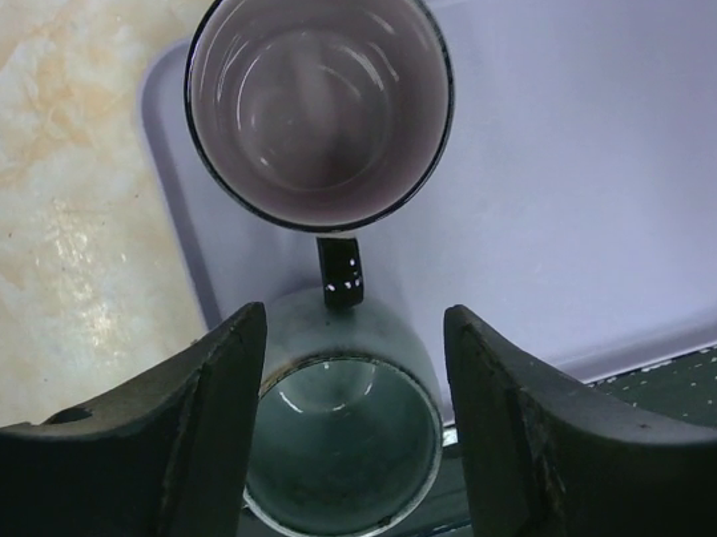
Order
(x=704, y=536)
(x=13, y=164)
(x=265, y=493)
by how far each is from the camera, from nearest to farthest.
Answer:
(x=704, y=536) < (x=265, y=493) < (x=13, y=164)

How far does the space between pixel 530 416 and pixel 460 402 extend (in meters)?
0.051

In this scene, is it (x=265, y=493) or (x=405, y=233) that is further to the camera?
(x=405, y=233)

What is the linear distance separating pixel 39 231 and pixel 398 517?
208 millimetres

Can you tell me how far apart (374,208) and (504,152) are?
117 mm

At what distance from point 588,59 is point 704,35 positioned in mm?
64

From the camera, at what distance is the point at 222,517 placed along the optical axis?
0.348 ft

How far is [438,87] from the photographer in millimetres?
175

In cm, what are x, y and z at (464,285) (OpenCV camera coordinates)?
(5.7, 0.9, 27.9)

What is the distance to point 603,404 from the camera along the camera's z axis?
80 mm

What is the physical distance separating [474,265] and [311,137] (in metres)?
0.108

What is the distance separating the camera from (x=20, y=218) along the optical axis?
24.3cm

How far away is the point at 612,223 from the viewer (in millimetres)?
283

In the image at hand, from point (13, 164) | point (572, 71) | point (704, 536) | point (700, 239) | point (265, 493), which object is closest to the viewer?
point (704, 536)

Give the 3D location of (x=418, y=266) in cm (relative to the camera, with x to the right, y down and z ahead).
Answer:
(3.1, -0.1, 27.3)

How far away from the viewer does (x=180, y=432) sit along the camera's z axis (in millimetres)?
80

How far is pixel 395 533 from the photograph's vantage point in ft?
0.996

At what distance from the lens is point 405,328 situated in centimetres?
22.7

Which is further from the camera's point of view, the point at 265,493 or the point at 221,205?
the point at 221,205

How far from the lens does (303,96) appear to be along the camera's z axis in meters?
0.243

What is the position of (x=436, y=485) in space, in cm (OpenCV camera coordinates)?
(4.5, 12.5, 30.3)

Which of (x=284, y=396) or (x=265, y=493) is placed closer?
(x=265, y=493)

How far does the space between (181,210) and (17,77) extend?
93 mm
